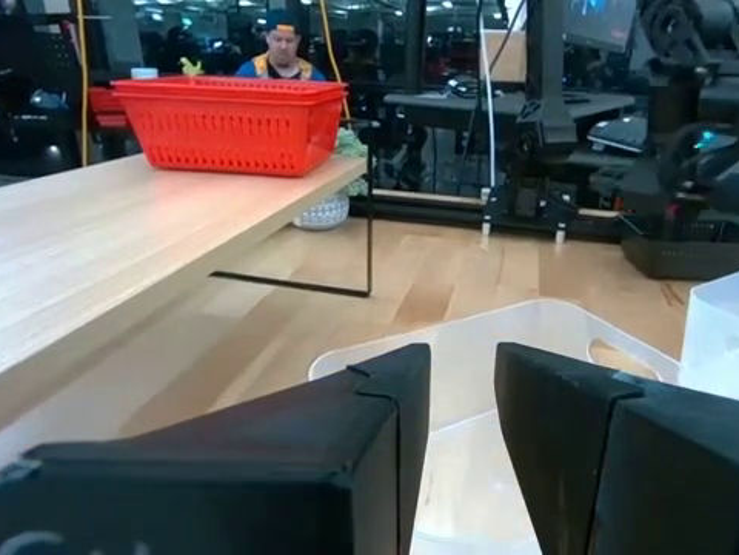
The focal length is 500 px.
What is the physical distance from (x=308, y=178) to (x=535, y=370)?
0.337 metres

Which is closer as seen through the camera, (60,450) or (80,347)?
(60,450)

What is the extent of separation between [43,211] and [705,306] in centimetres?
44.0

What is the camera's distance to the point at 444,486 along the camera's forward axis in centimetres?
29.7

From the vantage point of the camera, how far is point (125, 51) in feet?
8.862

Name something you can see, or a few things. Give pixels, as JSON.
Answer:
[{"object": "red mesh basket", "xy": [237, 124]}]

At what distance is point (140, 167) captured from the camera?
415 mm

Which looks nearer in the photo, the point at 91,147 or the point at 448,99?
the point at 448,99

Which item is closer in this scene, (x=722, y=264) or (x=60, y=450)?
(x=60, y=450)

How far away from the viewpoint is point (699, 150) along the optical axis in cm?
48.7

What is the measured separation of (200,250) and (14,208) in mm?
141

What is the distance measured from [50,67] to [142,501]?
264.2cm

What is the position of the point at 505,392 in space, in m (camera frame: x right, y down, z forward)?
(0.026, 0.022, 0.092)

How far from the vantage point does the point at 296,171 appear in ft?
1.279

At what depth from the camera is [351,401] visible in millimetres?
62

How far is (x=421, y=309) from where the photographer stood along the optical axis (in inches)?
20.84

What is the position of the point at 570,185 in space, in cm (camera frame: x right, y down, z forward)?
(30.0, -13.7, 71.9)

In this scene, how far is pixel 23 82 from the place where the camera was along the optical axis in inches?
89.07
